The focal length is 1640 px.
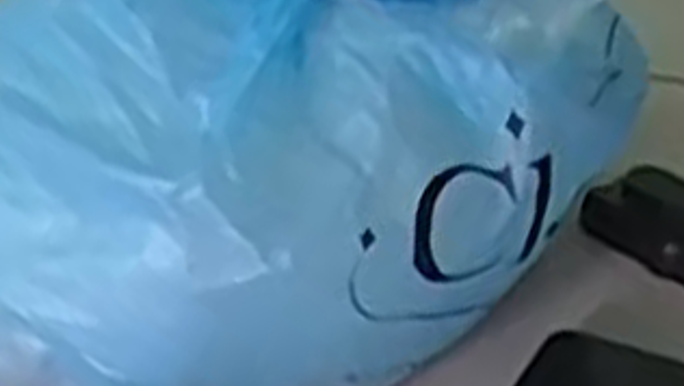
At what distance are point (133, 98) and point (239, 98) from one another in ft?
0.165

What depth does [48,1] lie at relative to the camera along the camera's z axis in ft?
2.250

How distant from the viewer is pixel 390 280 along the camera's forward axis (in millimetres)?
594

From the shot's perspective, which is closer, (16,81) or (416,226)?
(416,226)

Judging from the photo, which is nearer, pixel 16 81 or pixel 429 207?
pixel 429 207

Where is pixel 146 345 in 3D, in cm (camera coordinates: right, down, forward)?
(-7.2, 5.6, 60.7)

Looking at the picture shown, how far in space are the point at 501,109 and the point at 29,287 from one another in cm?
19.0

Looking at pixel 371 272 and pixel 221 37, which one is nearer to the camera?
pixel 371 272

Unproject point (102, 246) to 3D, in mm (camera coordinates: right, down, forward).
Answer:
(-88, 19, 603)

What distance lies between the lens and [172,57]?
0.644m

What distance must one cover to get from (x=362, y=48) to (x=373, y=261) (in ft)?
0.298

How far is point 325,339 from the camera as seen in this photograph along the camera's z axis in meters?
0.611

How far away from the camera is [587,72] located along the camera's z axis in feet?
2.066

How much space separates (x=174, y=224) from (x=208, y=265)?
0.019 metres

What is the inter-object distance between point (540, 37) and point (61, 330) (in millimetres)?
214

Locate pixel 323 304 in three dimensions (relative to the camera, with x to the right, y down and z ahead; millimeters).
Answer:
(-7, 40, 592)

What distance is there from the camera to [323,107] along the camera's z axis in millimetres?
617

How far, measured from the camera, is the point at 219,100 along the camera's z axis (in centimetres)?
61.9

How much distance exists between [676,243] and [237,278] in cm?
24.2

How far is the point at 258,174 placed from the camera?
0.591 m

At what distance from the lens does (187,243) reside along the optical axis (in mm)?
581
